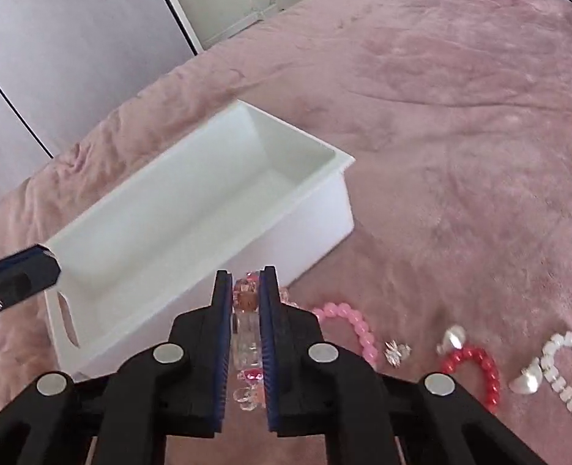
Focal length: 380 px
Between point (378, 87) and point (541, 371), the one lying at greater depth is point (378, 87).
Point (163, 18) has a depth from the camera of 61 inches.
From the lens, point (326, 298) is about 13 inches away.
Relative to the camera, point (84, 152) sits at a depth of 24 inches.
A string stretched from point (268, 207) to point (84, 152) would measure 16 inches.
